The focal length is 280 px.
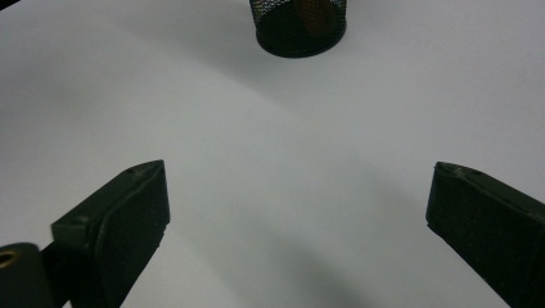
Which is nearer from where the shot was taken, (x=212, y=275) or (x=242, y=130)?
(x=212, y=275)

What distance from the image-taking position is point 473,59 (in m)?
0.21

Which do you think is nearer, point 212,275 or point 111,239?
point 111,239

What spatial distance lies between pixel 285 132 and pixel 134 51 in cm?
19.4

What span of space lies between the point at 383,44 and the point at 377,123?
86 mm

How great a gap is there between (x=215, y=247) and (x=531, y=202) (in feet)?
0.47

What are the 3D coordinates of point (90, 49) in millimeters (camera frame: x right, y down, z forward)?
(-195, -112, 298)

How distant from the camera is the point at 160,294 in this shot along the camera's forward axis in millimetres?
152

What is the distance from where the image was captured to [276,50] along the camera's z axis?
0.24m

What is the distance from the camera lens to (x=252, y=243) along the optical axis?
16.0 centimetres

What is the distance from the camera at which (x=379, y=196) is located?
16.3 cm

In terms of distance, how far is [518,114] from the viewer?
0.18 metres

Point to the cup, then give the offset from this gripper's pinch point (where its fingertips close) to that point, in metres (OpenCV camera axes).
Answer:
(298, 25), offset (0.012, -0.108, 0.106)

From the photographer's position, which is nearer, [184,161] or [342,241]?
[342,241]

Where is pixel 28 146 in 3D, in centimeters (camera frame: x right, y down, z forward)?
(-20.3, -0.6, 23.2)

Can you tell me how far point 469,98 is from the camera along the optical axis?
7.51 inches

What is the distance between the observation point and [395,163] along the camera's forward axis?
0.568ft

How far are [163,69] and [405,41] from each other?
21.4 cm
